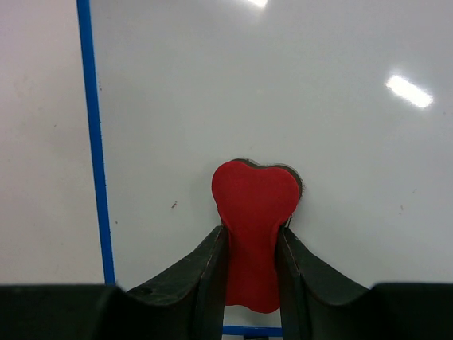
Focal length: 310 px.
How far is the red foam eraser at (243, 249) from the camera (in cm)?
14.1
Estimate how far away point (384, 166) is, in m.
0.150
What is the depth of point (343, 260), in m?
0.161
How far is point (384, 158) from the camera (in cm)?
14.9
